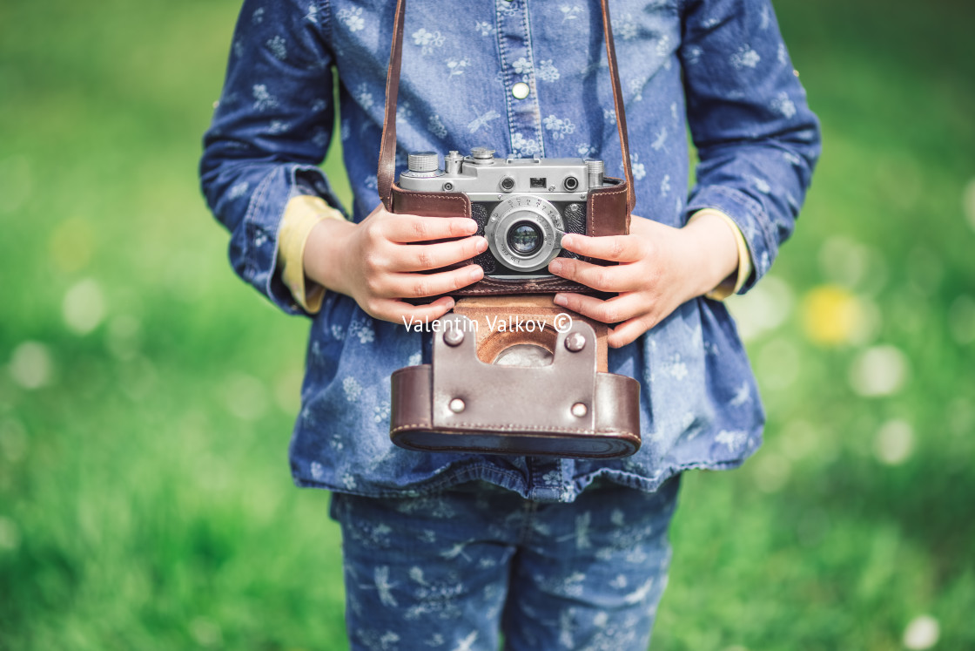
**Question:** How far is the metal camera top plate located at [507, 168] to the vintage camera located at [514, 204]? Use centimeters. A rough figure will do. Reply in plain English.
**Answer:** Around 2 centimetres.

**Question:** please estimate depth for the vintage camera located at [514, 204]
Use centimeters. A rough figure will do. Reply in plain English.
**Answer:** Depth: 81 centimetres.

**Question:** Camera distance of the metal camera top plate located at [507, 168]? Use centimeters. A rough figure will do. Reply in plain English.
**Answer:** Somewhere near 81 centimetres.

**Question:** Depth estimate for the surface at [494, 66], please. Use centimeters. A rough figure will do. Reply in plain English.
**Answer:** About 88 centimetres from the camera.

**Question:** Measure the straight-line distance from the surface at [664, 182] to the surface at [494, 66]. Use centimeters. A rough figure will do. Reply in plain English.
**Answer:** approx 15 centimetres

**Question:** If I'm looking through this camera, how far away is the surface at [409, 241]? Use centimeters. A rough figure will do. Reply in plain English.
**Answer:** I'd estimate 82 centimetres.

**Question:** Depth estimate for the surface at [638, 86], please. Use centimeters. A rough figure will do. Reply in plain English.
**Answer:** Depth: 89 centimetres.

